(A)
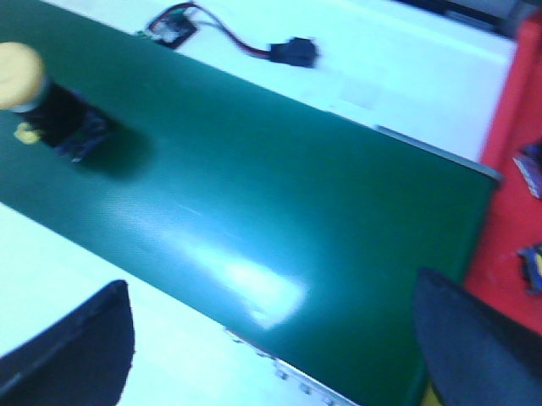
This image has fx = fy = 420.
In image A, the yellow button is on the left.
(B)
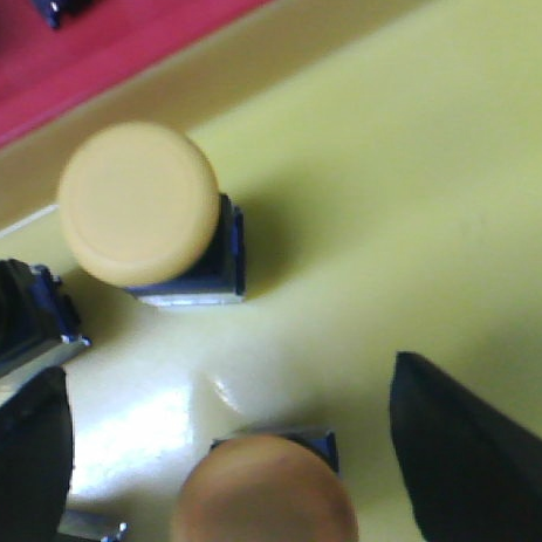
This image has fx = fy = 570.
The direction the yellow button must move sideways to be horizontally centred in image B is right.
